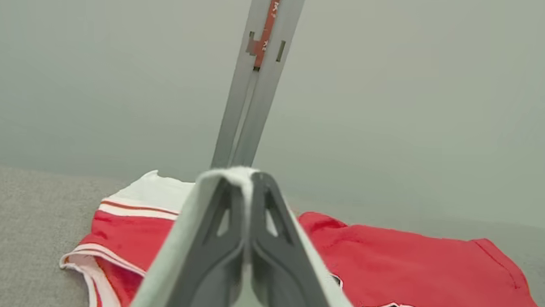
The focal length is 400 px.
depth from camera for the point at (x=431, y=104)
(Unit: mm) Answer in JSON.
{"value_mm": 806}
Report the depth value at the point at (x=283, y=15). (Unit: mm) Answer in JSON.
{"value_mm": 647}
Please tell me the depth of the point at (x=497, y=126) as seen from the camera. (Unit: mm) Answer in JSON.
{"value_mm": 881}
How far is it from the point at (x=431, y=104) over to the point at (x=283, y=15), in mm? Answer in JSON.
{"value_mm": 354}
